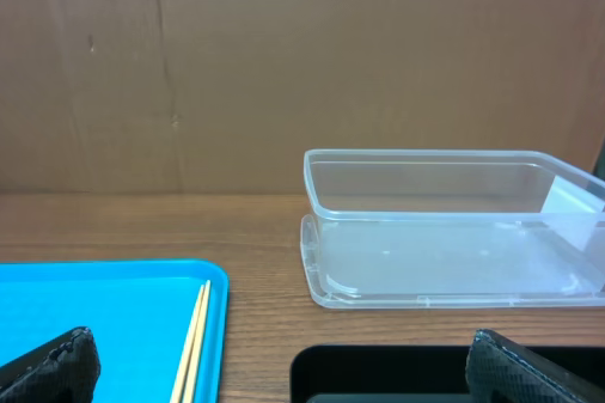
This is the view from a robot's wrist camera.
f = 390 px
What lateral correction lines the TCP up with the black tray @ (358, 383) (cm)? right by 5.6
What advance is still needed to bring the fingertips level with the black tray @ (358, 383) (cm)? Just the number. 13.6
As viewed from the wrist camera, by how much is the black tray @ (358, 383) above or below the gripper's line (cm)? down by 16.8
